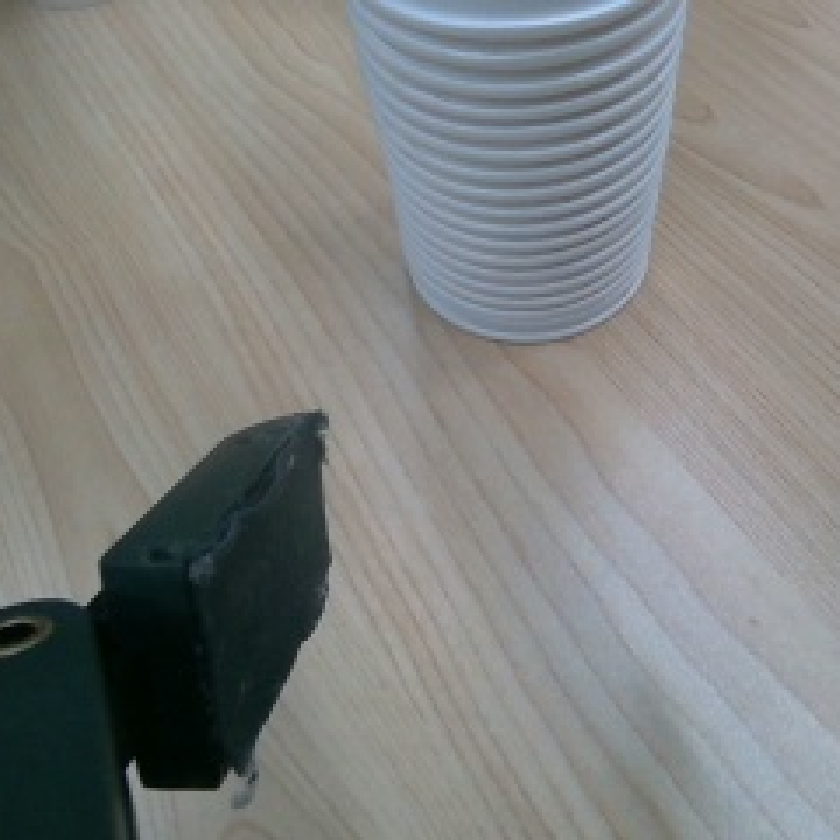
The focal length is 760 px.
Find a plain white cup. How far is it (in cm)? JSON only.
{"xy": [519, 85], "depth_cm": 14.5}
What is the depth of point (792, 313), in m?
0.217
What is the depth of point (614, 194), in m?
0.177
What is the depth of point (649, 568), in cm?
18.1
